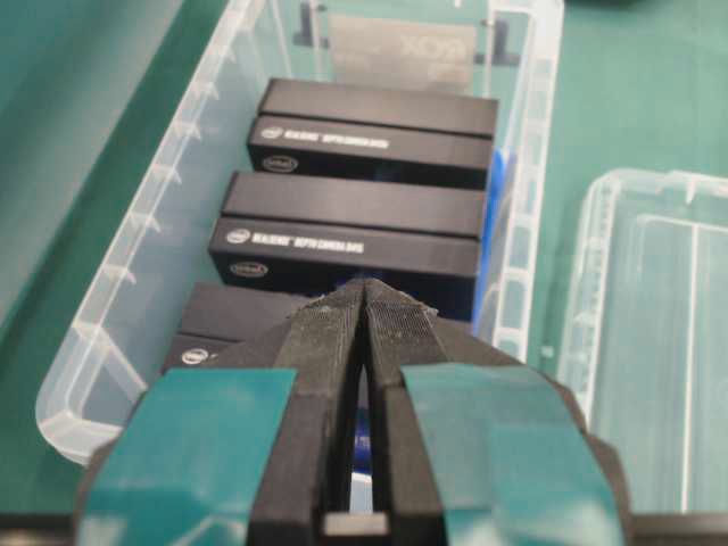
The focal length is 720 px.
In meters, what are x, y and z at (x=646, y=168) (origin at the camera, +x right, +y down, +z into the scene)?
(0.221, -0.074, 0.540)

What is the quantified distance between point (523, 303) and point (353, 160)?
0.15 meters

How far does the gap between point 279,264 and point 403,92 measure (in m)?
0.14

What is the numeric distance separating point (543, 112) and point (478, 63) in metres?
0.11

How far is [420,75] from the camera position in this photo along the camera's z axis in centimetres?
47.7

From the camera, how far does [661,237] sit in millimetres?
503

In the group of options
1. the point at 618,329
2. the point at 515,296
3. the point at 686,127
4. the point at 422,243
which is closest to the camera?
the point at 515,296

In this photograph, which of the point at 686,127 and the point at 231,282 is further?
the point at 686,127

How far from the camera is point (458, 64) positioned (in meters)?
0.47

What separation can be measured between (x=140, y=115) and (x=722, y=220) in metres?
0.46

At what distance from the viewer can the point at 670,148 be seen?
0.55 metres

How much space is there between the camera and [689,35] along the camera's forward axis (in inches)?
24.39

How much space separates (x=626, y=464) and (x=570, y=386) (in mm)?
55

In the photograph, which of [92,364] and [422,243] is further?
[422,243]

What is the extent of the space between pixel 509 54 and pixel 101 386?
0.31 m

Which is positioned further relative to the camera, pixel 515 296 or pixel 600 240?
pixel 600 240

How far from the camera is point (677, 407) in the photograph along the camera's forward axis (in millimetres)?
435

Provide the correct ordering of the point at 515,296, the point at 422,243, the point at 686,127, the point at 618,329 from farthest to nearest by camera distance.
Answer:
the point at 686,127
the point at 618,329
the point at 422,243
the point at 515,296

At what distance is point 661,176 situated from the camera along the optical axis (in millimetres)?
526

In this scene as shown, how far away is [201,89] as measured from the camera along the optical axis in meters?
0.40

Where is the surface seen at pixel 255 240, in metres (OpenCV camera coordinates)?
(-0.052, -0.015, 0.389)

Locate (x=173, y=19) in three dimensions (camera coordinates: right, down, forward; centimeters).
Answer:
(-16.4, -22.9, 66.5)

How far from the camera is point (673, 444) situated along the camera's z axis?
423 millimetres
